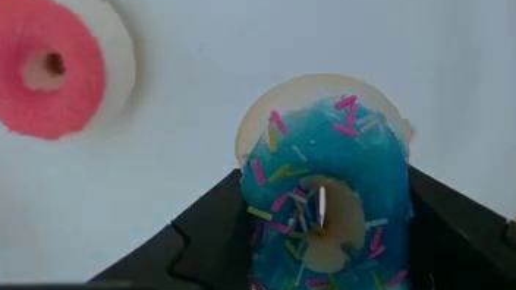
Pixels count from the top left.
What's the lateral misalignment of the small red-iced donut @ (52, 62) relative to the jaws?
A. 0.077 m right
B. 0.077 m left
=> B.
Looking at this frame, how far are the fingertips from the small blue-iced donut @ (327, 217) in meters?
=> 0.021 m
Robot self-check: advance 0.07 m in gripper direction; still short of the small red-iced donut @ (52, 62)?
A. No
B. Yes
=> A.
